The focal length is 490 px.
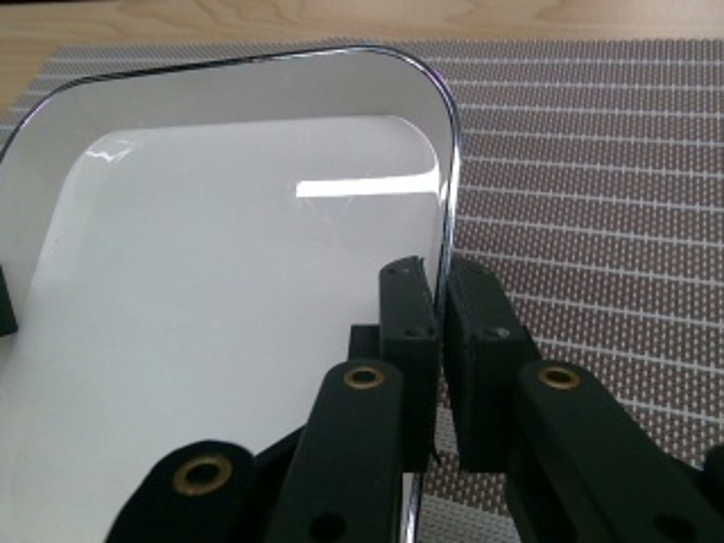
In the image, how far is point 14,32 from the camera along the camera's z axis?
12.66 inches

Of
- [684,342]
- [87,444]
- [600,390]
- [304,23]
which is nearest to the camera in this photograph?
[600,390]

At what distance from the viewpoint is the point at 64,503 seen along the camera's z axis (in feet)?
0.469

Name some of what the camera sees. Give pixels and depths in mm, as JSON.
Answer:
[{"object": "placemat", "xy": [684, 170], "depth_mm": 150}, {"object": "tray", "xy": [231, 295], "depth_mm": 151}]

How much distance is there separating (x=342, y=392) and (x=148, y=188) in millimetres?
136

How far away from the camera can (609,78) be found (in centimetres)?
17.6

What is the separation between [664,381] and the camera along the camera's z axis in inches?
4.87

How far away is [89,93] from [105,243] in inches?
1.91

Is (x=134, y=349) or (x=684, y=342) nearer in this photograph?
(x=684, y=342)

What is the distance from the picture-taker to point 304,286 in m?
0.141

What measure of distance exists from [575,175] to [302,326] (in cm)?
10.3

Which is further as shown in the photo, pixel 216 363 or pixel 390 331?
pixel 216 363

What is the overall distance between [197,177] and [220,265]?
1.38 inches

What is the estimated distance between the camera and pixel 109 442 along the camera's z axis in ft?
0.478

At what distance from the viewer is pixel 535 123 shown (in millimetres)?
175

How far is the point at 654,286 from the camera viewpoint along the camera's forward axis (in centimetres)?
13.6

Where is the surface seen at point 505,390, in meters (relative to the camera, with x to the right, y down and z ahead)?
(0.022, 0.018, 0.073)

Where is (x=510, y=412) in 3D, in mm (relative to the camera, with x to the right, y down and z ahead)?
(22, 21, 72)
